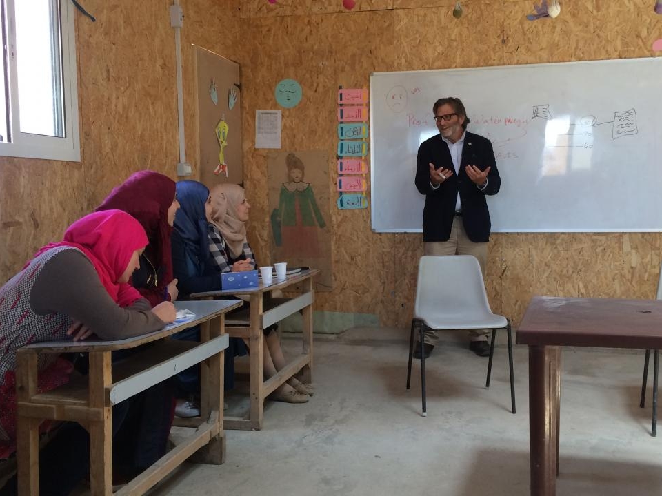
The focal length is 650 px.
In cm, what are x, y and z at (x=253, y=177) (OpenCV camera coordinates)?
(-61, -56, 513)

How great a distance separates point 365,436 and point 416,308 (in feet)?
2.77

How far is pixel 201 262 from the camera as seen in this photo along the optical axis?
124 inches

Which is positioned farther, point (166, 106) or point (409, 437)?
point (166, 106)

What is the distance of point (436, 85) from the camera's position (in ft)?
15.3

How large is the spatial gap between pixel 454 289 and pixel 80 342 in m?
2.26

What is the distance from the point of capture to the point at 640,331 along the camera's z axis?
1.91m

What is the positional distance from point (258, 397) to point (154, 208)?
40.6 inches

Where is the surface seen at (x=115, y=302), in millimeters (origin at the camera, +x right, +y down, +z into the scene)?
(-677, 170, 2070)

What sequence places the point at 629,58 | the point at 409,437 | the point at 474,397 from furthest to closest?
1. the point at 629,58
2. the point at 474,397
3. the point at 409,437

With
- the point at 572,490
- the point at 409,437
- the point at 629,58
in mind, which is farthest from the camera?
the point at 629,58

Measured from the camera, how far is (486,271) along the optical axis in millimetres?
4670

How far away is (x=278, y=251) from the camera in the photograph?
514 cm

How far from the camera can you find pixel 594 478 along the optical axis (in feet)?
7.89

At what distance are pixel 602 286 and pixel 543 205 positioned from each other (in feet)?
2.31

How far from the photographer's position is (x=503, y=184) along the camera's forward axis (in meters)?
4.58

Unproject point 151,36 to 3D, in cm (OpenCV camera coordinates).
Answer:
(-105, -124, 383)

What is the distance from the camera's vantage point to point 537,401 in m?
1.96

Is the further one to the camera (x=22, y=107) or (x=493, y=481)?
(x=22, y=107)

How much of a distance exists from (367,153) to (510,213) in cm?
115

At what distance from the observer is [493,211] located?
4.61 m

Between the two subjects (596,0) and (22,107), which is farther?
(596,0)

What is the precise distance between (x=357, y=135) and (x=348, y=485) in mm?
3012
